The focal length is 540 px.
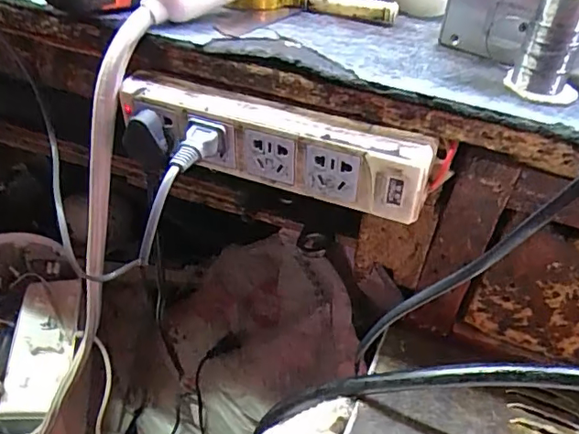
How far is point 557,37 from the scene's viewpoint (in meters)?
0.293

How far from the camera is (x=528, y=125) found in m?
0.293

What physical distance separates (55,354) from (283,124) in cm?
60.8

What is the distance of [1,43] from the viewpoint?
415 millimetres

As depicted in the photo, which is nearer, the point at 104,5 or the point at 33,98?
the point at 104,5

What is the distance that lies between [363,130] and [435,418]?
169 mm

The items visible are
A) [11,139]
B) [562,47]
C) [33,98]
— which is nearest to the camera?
[562,47]

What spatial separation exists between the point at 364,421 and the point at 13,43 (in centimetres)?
36.5

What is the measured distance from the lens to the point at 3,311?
34.14 inches

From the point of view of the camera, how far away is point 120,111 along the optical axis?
0.374m

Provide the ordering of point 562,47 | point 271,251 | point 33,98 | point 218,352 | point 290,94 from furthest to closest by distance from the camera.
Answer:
point 271,251, point 218,352, point 33,98, point 290,94, point 562,47

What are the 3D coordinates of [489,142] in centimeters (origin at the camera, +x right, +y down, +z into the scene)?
(11.3, -4.2, 30.8)

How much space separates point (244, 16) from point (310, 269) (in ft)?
1.553

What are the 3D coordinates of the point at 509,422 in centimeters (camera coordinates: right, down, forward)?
(12.5, 11.7, 31.0)

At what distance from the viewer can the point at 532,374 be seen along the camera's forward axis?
25.4 cm

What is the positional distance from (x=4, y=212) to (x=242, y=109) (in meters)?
1.023

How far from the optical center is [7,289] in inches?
34.29

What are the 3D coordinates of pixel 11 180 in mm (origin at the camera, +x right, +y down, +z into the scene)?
(-606, -79, 1187)

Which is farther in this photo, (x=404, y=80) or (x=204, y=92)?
(x=204, y=92)

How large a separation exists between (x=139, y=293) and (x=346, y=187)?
0.746 meters

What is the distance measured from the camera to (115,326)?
98.6cm

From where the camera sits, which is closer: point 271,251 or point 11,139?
point 11,139

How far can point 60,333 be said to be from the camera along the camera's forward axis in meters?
0.784
